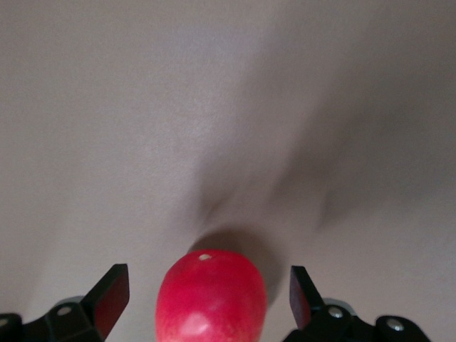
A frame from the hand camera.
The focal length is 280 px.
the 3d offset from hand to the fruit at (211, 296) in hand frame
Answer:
0.00 m right, 0.01 m down, 0.01 m back.
